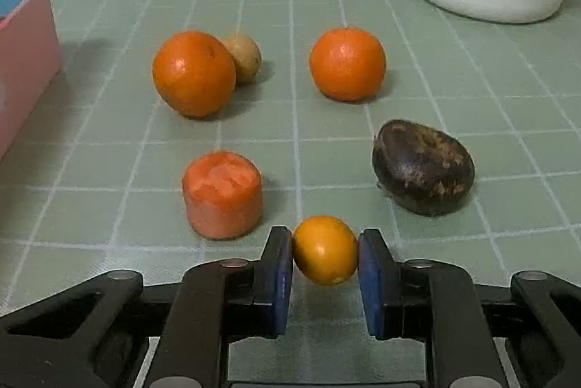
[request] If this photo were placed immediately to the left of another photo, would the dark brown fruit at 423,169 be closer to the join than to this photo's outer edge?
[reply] Yes.
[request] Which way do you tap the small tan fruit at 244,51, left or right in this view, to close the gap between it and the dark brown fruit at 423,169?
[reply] Right.
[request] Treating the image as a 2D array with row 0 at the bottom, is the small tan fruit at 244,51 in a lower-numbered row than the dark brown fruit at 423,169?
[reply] No.
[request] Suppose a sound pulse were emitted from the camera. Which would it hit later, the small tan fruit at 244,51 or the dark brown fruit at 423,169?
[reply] The small tan fruit.
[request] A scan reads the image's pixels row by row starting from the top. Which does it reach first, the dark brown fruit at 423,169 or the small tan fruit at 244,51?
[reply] The small tan fruit.
